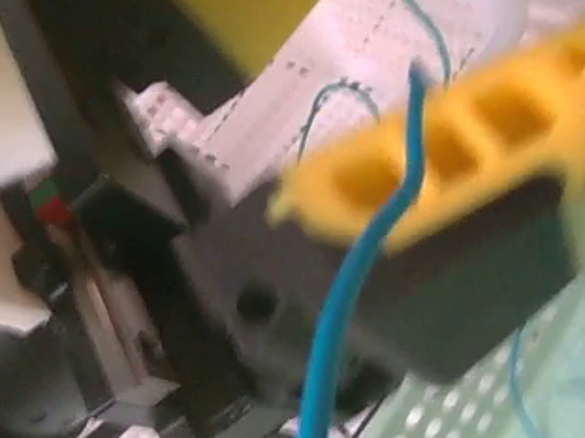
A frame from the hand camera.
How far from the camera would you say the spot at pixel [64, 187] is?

That's 119 mm.

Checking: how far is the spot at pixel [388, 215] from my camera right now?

Roughly 94 mm from the viewpoint.

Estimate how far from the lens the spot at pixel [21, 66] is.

About 129 mm.

